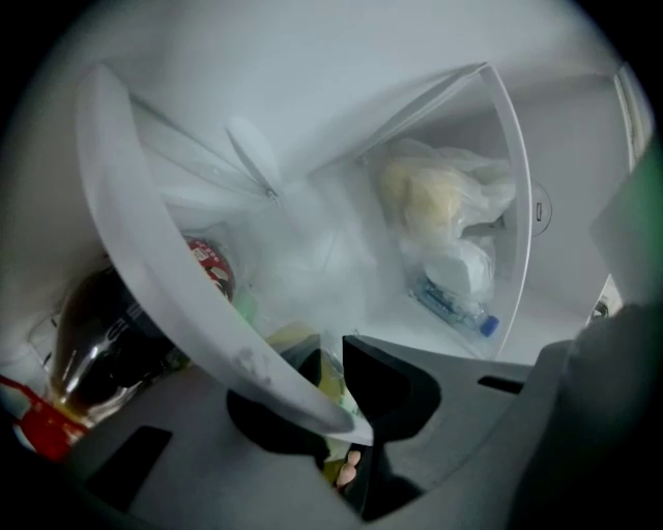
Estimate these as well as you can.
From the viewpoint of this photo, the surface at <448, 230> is 20.2 cm away.
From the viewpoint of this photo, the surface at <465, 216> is 19.5 cm away.
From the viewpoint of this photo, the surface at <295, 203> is 29.9 cm away.
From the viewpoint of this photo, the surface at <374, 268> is 38.9 cm away.
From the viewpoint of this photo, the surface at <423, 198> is 21.2 cm away.
